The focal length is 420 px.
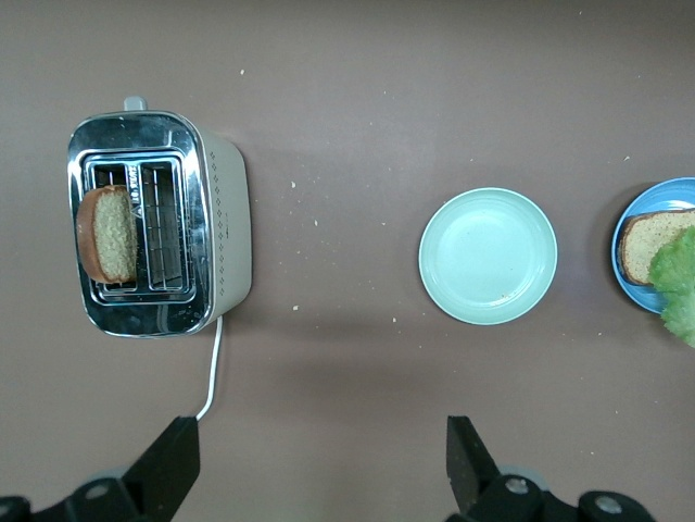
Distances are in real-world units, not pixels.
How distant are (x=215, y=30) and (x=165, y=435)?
24.69 inches

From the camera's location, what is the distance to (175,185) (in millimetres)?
447

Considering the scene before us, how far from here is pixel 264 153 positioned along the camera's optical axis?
622mm

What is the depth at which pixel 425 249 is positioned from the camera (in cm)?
61.5

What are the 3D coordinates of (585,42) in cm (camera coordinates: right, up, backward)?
(33.2, 31.4, -58.9)

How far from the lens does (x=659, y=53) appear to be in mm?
587

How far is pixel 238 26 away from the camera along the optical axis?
60.2 cm

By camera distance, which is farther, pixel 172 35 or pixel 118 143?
pixel 172 35

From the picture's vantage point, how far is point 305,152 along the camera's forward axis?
62.0cm

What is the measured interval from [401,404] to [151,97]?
0.60 meters

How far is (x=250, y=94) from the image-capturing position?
612mm

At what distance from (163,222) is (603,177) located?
0.60m

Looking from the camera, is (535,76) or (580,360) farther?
(580,360)

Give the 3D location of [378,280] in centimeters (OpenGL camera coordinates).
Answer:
(4.2, -2.2, -63.8)

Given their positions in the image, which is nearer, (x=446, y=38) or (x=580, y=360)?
(x=446, y=38)

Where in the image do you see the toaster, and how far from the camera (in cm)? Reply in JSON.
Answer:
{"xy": [224, 218], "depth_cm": 50.3}

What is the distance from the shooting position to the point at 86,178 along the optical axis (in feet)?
1.48

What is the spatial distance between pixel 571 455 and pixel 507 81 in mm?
580
